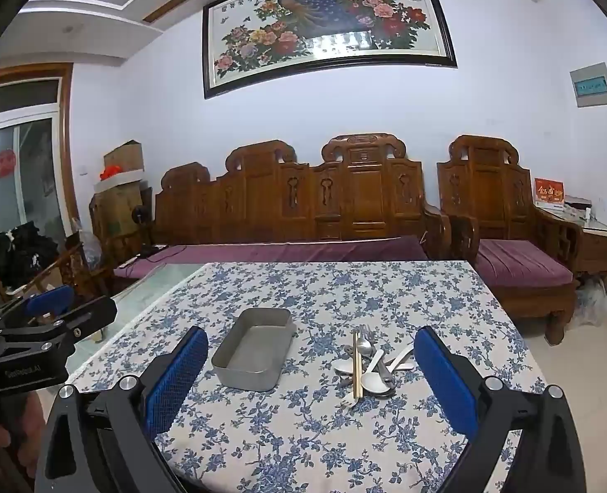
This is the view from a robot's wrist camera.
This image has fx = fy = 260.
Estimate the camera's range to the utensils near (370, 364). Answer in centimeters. 42.1 centimeters
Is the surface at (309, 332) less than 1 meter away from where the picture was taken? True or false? True
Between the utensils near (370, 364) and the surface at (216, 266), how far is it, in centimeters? 79.6 centimeters
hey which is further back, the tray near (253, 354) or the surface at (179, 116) The surface at (179, 116)
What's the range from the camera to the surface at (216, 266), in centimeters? 103.2 centimeters
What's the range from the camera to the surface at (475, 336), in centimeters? 44.3 centimeters
